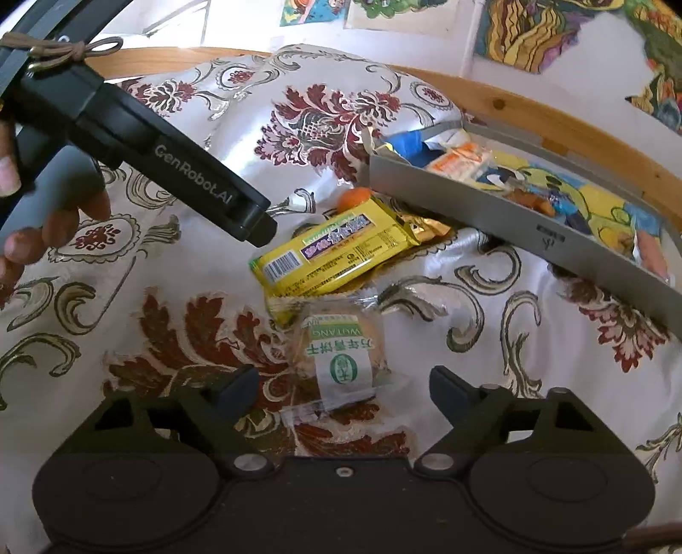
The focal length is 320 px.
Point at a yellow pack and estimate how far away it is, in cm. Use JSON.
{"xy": [337, 247], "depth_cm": 21.0}
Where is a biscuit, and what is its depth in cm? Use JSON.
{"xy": [341, 354], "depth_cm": 15.1}
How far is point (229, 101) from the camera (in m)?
0.33
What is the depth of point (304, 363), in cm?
15.1
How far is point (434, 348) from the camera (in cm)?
18.6
